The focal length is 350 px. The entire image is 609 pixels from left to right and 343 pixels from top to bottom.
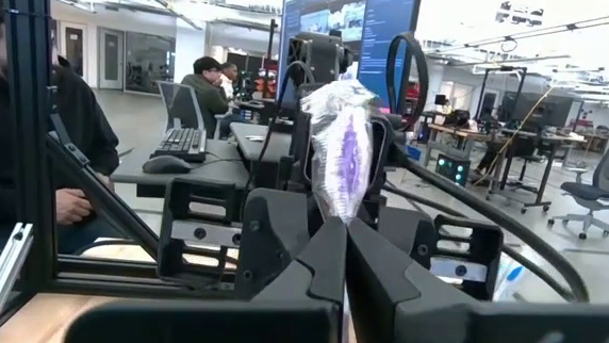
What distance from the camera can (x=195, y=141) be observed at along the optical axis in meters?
1.18

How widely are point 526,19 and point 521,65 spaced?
1.918ft

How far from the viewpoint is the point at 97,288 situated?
517 mm

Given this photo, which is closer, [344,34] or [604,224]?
[344,34]

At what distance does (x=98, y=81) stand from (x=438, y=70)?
4.92 meters

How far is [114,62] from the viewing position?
4.92 metres

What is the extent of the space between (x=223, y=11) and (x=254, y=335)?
17.932 ft

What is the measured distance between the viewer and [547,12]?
4.36 meters

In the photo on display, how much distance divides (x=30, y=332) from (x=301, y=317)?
55.7 centimetres

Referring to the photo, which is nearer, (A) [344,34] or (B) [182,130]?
(A) [344,34]

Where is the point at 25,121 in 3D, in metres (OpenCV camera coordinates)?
(-0.356, -0.063, 0.442)

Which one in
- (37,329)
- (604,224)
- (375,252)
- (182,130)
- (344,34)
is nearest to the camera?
(375,252)

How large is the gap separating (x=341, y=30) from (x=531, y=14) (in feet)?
15.75

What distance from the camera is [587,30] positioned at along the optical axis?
4.30 metres

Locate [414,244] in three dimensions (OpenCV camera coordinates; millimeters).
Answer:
(57, 38, 178)

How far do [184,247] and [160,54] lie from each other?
5.45 meters

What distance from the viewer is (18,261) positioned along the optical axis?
459 mm

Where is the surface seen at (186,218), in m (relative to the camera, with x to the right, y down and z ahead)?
(-0.066, 0.026, 0.194)

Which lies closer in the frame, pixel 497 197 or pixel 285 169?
pixel 285 169

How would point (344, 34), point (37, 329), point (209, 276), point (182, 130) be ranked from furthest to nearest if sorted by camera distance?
1. point (182, 130)
2. point (344, 34)
3. point (37, 329)
4. point (209, 276)

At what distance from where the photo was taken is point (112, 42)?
15.950 ft

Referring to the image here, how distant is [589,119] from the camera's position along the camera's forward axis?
4.56 m

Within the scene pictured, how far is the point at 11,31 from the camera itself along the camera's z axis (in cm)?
41.8
